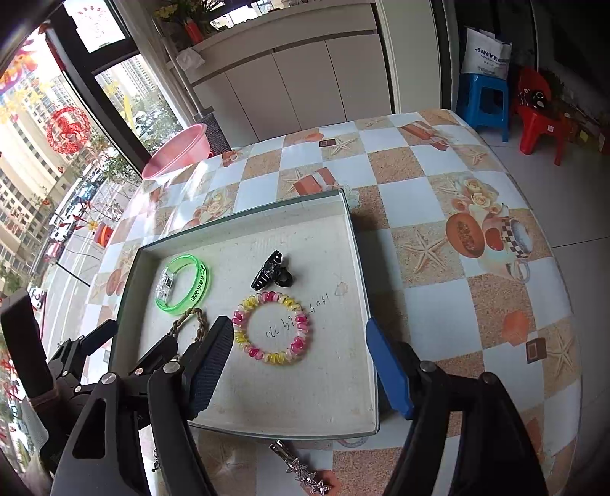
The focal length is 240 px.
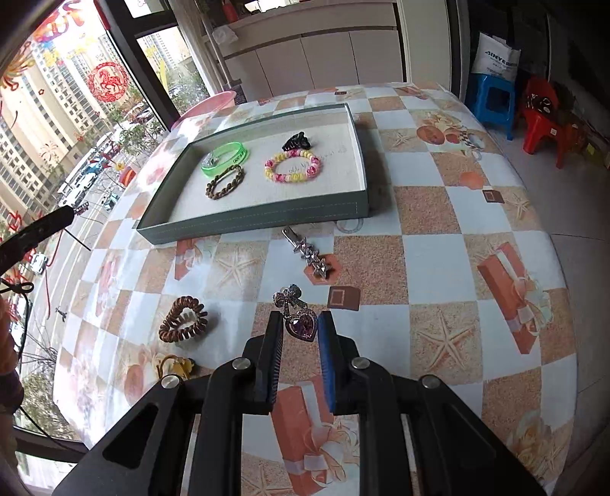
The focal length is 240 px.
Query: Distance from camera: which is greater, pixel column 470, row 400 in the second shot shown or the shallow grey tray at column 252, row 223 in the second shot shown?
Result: The shallow grey tray at column 252, row 223 in the second shot shown is more distant.
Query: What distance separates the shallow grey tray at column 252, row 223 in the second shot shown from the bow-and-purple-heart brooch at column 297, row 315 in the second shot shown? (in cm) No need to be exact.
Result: ~13 centimetres
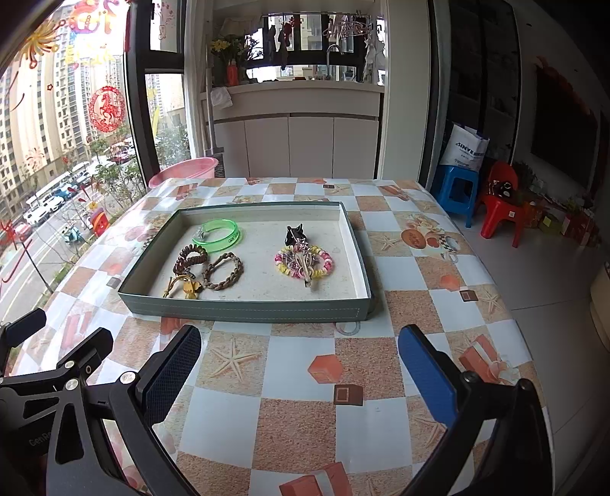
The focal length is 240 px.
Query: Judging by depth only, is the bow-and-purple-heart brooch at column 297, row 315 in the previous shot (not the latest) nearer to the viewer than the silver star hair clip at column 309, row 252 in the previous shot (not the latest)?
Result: Yes.
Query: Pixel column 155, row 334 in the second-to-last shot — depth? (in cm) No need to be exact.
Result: Estimated at 21 centimetres.
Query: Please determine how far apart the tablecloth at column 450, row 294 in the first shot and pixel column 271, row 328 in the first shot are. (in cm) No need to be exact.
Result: 16 centimetres
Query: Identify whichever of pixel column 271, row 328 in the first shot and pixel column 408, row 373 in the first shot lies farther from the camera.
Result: That's pixel column 271, row 328 in the first shot.
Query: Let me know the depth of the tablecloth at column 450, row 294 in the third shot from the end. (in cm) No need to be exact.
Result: I'd say 17 centimetres.
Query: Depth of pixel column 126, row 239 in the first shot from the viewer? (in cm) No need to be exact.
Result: Depth: 36 centimetres.
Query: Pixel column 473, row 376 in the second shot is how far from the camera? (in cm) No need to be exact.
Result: Its depth is about 12 centimetres.
